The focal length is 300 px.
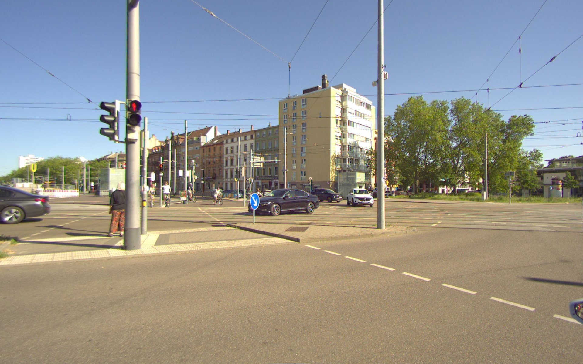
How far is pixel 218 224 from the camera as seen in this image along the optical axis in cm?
1148

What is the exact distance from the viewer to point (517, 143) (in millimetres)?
67239

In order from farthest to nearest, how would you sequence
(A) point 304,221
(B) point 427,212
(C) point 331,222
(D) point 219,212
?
(B) point 427,212 > (D) point 219,212 > (A) point 304,221 > (C) point 331,222

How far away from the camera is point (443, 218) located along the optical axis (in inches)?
550

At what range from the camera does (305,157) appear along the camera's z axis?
68.3 metres

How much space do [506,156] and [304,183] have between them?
40507 mm

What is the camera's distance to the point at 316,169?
6613 cm

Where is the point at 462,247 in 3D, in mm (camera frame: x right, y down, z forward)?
(4277, 1526, 7561)

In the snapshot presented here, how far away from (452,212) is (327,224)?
39.3 ft

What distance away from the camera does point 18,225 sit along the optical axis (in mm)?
10590

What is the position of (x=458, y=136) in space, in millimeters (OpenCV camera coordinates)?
(32457, -9084, 58945)

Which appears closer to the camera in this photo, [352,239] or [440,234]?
[352,239]

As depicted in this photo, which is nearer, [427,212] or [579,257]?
[579,257]

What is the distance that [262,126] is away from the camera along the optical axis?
256ft

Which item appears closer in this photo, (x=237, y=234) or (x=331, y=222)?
(x=237, y=234)

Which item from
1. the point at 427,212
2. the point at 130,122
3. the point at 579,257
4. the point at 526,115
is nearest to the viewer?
the point at 130,122

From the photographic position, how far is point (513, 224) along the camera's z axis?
39.9 feet

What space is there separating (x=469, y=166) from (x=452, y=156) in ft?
12.9

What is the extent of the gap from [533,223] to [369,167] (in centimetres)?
6272

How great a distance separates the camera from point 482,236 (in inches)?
361

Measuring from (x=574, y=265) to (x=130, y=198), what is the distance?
31.1 feet

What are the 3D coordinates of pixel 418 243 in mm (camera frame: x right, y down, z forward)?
(3339, 1520, 7984)

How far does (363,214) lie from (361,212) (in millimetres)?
1335
